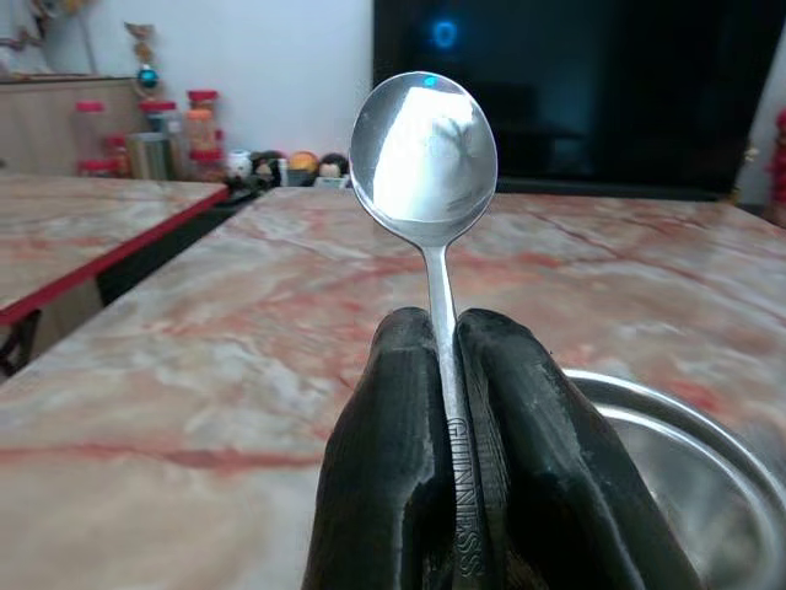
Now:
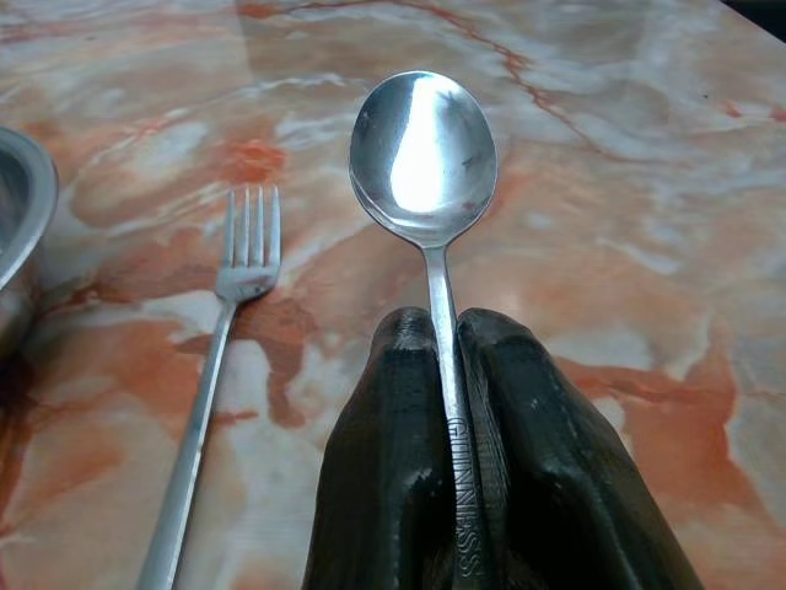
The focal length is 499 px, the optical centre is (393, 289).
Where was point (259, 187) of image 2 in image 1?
[722, 415]
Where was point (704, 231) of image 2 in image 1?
out of view
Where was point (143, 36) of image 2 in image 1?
[480, 277]
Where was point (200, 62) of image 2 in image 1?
[553, 304]
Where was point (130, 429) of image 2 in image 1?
out of view
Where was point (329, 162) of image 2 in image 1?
[751, 399]
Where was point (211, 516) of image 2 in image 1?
out of view
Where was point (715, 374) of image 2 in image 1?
out of view
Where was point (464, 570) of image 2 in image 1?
on the gripper
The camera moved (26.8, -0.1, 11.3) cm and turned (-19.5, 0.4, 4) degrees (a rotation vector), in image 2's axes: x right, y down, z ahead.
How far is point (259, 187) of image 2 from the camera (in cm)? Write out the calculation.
Match in image 1: (722, 415)
Lens distortion: small
Corrected for the turn = (722, 415) rotated by (19.5, -0.4, -4) degrees = (713, 220)
Disparity in x = 713 − 259 = 454 px
Pixels from centre = 713 − 393 = 320 px
Depth = (focal length × move right − pixels from centre × move ahead) ÷ disparity = (499 × 26.8 − 320 × 11.3) ÷ 454 = (13373.2 − 3616) ÷ 454 = 9757.2 ÷ 454 = 21.5 cm
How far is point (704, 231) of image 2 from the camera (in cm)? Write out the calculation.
Match in image 1: out of view, so can't triangulate
Depth by eye ≈ 18.5 cm
